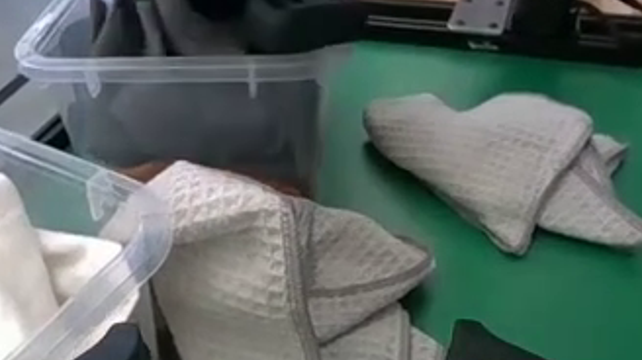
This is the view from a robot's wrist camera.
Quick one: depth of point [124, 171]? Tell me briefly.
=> Somewhere near 35.7 centimeters.
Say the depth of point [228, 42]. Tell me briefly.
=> 34.4 centimeters or so.
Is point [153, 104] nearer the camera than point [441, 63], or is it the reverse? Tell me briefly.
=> Point [153, 104] is nearer.
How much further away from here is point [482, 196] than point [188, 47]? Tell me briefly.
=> 10.7 centimeters more distance.
